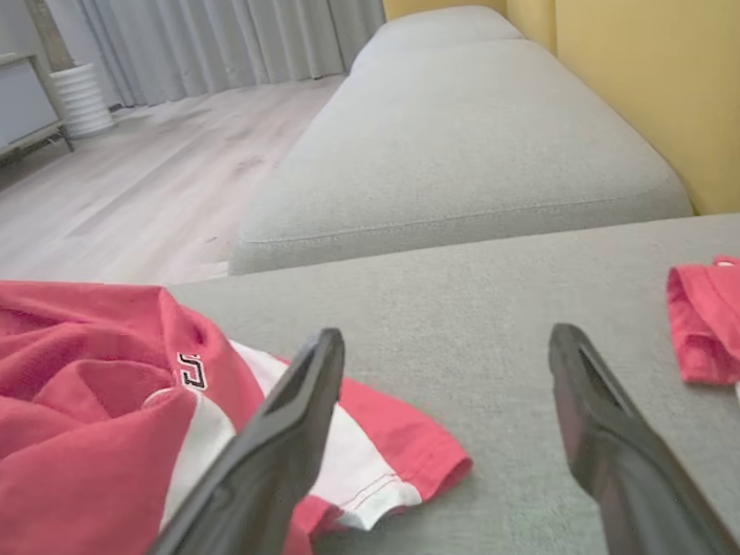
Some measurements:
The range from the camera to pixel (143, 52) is 3.73 m.
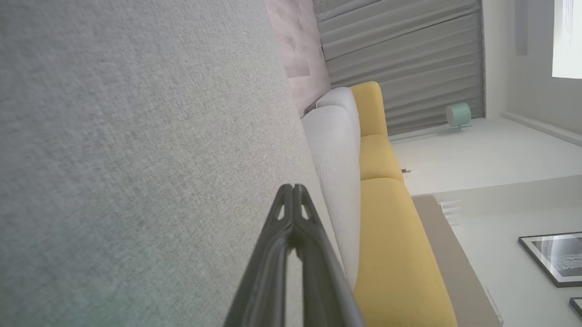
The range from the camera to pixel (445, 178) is 2.03 m.
